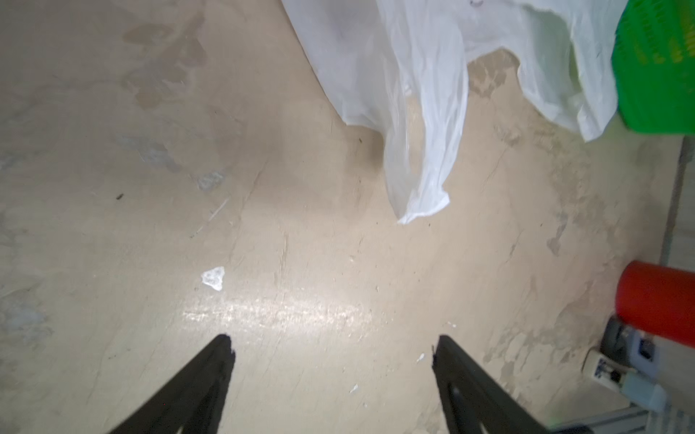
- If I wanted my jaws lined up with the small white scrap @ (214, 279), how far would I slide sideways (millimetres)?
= left by 94
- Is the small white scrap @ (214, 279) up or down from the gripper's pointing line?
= down
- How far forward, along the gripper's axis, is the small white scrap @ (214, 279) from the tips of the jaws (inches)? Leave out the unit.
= 3.3
